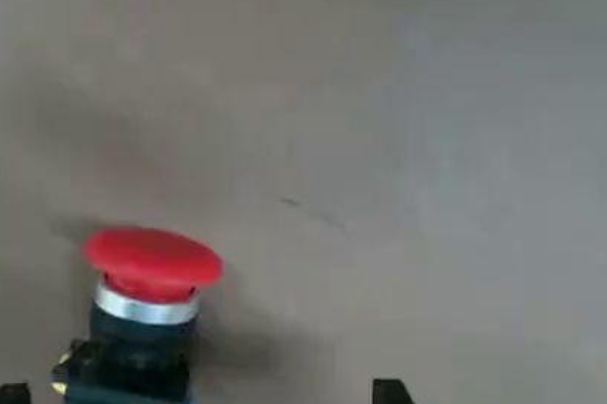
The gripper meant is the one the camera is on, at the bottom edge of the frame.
Which way and how far, on each of its three axes, should the hand travel to reach the emergency stop button seen at <131, 373> in cm? Answer in a sentence.
=> The move is 1.9 centimetres to the left, 0.6 centimetres up and 0.5 centimetres back.
